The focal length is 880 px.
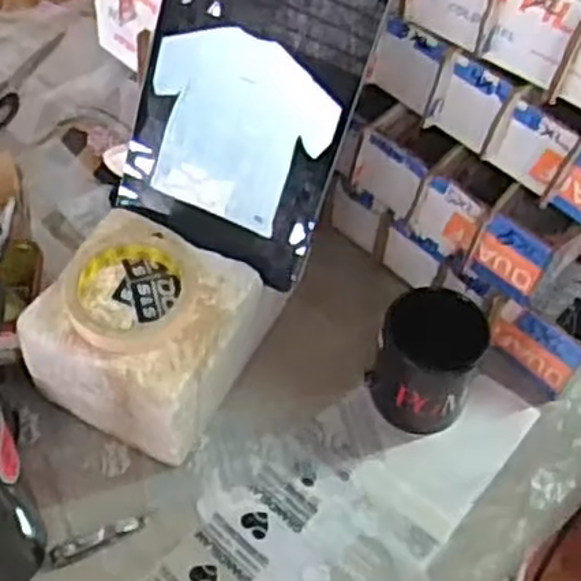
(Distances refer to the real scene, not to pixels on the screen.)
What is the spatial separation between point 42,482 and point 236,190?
274mm

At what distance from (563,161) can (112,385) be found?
362 millimetres

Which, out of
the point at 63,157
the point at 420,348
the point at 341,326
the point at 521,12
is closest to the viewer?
the point at 521,12

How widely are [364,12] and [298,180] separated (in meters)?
0.13

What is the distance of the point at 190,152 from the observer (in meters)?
0.68

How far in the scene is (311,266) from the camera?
0.85 meters

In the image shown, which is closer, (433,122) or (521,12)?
(521,12)

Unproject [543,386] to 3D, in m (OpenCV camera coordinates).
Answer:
(0.215, 0.082, 0.762)

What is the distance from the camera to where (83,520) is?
675mm

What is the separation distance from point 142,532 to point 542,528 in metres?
0.31

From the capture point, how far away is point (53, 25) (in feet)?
3.41

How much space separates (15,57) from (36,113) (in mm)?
95

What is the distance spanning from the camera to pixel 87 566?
655 millimetres

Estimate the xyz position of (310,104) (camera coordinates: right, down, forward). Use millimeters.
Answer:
(14, -133, 633)

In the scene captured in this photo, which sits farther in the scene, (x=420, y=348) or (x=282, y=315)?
(x=282, y=315)

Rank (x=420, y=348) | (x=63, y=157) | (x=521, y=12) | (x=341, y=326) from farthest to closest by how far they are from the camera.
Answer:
(x=63, y=157) → (x=341, y=326) → (x=420, y=348) → (x=521, y=12)

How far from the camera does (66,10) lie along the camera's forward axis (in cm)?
105.6

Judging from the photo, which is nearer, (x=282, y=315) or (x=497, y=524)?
(x=497, y=524)

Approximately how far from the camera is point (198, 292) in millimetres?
667

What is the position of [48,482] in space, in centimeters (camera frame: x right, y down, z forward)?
(-19.0, 15.1, 68.9)

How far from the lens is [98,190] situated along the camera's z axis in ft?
2.82

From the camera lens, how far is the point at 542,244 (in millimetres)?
668

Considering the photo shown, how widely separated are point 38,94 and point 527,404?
2.005 ft
